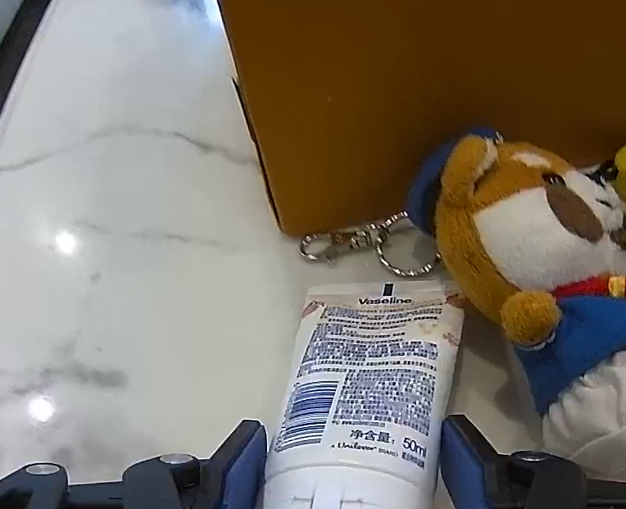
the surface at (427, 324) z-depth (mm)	150
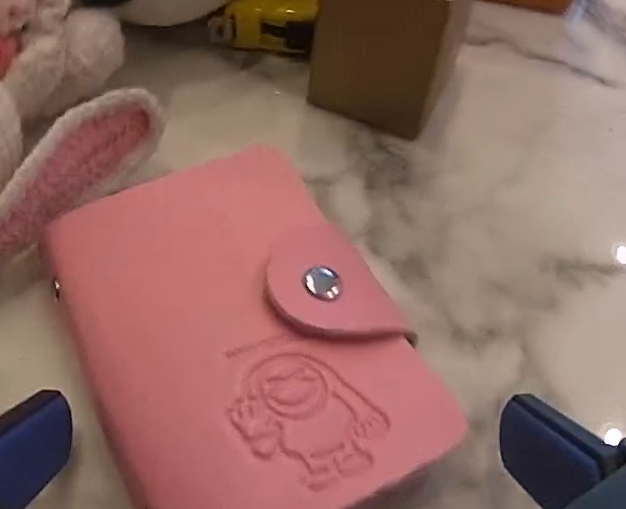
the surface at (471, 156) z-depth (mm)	228
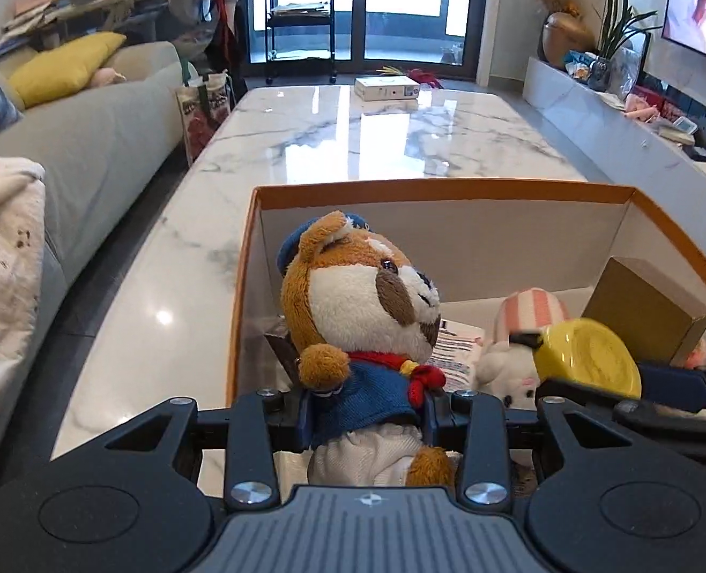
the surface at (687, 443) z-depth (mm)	67
